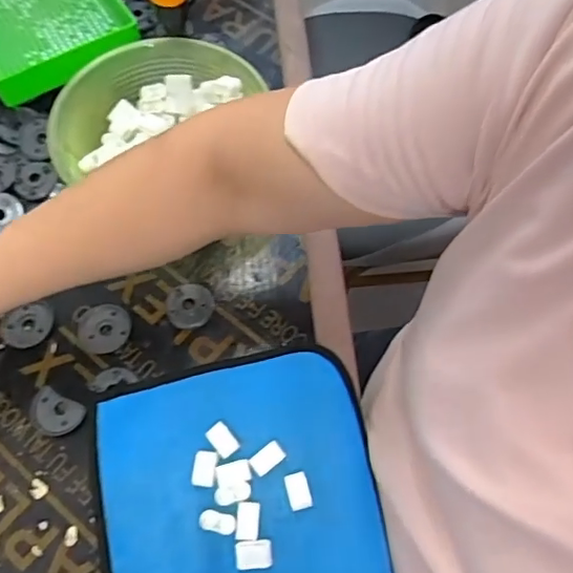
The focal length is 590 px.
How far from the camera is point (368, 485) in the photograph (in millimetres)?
434

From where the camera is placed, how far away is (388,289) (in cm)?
97.3

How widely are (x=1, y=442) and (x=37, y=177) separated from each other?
0.24 metres

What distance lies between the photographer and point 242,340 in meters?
0.50

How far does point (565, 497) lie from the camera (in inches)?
10.24

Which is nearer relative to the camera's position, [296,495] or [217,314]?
[296,495]

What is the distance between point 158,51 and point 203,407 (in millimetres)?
335

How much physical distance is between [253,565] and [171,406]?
5.20 inches

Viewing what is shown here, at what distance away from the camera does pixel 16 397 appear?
0.48 metres

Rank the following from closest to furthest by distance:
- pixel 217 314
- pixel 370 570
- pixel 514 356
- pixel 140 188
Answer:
pixel 514 356
pixel 140 188
pixel 370 570
pixel 217 314

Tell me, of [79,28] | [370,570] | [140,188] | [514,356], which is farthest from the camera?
[79,28]

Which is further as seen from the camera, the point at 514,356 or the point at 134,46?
the point at 134,46

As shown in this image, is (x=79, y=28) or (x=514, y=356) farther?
(x=79, y=28)

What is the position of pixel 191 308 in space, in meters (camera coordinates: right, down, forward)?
(-0.082, 0.019, 0.505)

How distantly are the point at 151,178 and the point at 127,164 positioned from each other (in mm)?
19

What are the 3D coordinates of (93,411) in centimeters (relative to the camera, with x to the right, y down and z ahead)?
(-15.3, 9.9, 46.4)

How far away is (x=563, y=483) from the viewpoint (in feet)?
0.86

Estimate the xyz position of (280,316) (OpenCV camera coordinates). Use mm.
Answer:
(-5, 26, 502)

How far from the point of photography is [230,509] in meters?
0.43

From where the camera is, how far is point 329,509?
429 millimetres

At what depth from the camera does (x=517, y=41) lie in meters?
0.25

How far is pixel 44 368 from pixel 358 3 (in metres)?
0.71

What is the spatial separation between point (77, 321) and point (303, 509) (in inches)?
9.70
